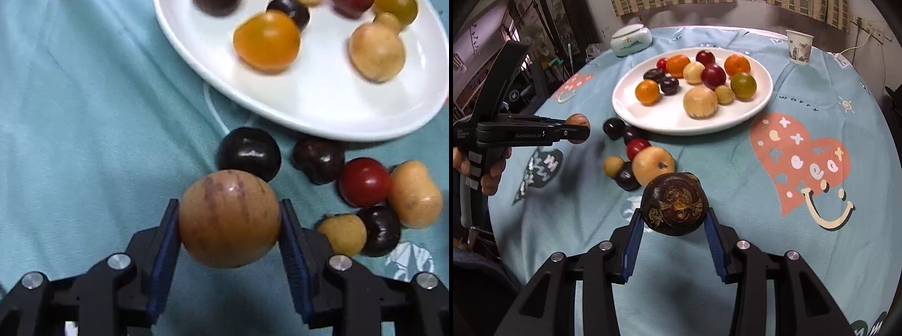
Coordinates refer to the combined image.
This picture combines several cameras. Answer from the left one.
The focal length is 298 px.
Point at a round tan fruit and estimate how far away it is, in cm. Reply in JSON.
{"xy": [229, 217], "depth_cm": 9.9}
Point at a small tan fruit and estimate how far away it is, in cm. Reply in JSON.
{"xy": [342, 234], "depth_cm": 14.5}
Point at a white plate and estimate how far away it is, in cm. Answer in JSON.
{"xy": [325, 109], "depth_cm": 19.0}
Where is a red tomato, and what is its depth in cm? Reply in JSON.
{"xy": [365, 182], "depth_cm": 15.6}
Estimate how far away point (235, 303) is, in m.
0.142
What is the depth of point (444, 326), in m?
0.047
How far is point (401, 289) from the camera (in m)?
0.068
